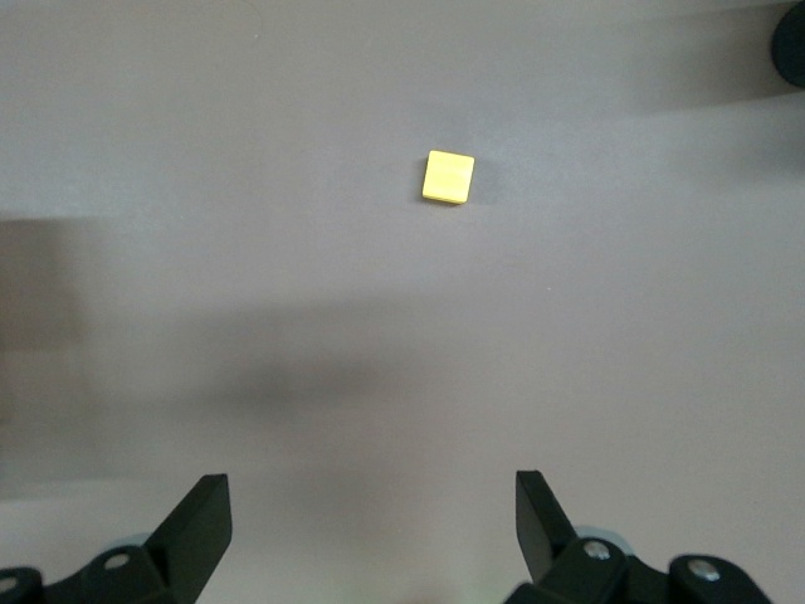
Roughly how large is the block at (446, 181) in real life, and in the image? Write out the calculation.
Actual size ≈ 5.5 cm
Edge pixels: (443, 203), (452, 153)
Size in pixels = √((452 - 443)² + (203 - 153)²) = 51 px
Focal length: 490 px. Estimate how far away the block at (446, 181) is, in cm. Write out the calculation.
Depth = focal length × actual size / size in pixels = 490 × 5.5 / 51 = 52.8 cm
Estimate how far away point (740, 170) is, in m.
0.56
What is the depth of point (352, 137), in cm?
57.1
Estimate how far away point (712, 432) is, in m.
0.61
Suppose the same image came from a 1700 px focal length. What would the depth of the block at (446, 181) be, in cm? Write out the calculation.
Depth = focal length × actual size / size in pixels = 1700 × 5.5 / 51 = 183.3 cm
